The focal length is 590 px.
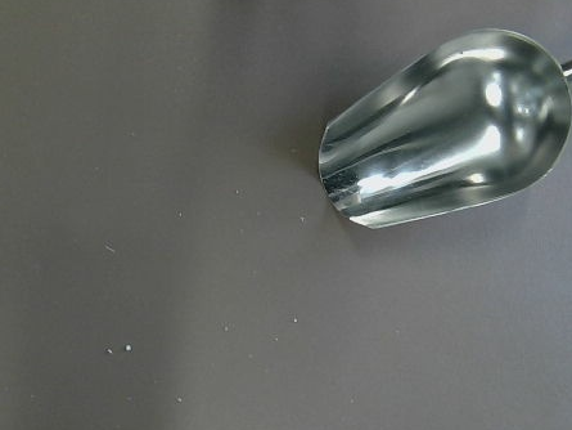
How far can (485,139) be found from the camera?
359 mm

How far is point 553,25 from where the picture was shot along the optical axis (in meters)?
0.398

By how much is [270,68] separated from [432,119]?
0.348 ft

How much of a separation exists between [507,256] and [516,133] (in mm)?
80

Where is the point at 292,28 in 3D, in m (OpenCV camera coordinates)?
(0.004, -0.117, 0.384)

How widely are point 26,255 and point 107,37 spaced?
142 millimetres

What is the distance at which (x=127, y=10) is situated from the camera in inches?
14.86

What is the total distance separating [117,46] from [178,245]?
0.128 m

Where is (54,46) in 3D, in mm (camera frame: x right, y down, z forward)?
(-141, -102, 372)

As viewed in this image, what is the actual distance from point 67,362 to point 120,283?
56 millimetres

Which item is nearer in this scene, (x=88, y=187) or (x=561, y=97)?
(x=561, y=97)

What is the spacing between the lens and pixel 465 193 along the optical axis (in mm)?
357

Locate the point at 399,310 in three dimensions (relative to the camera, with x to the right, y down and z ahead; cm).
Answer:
(7.2, 6.1, 37.4)

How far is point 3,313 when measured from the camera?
35.7 cm

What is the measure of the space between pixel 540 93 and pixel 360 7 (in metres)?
0.125

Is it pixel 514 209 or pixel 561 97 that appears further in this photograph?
pixel 514 209

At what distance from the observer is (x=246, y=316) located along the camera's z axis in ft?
1.204

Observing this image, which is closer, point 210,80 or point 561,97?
point 561,97

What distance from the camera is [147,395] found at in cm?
35.9

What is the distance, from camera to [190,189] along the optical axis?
371mm

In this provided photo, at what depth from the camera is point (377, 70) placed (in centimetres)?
38.6
